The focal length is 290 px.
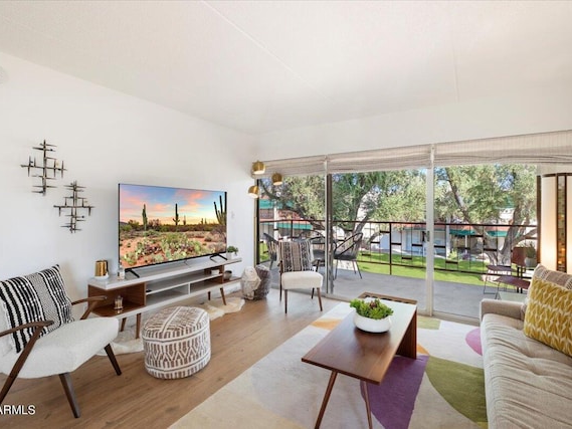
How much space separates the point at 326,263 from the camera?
432 centimetres

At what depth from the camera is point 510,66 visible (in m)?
2.51

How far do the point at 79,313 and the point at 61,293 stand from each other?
0.71 meters

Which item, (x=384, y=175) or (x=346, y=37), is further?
(x=384, y=175)

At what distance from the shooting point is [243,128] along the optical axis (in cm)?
443

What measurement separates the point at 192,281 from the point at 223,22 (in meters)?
2.59

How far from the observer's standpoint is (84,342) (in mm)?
1848

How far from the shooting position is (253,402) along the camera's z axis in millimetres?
1936

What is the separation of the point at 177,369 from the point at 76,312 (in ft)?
4.43

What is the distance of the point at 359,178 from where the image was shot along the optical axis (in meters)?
5.01

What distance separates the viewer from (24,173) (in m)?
2.48

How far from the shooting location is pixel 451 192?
4.33 meters

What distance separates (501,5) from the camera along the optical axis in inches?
68.7

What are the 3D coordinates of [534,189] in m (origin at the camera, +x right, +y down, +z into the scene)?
(3.08, -0.31, 3.63)

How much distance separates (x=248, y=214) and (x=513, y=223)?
3819 millimetres

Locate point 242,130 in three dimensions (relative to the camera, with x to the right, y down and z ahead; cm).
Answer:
(-68, -132, 454)

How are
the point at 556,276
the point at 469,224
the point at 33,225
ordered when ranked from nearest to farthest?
1. the point at 556,276
2. the point at 33,225
3. the point at 469,224

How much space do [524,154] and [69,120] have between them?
449cm

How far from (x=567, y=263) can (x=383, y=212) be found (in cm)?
273

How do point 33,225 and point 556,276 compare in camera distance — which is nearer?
point 556,276

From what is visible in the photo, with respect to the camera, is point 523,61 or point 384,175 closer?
point 523,61

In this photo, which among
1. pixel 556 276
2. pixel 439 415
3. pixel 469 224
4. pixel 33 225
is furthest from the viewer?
pixel 469 224

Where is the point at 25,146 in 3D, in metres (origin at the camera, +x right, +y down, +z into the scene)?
(-2.22, -0.58, 2.47)
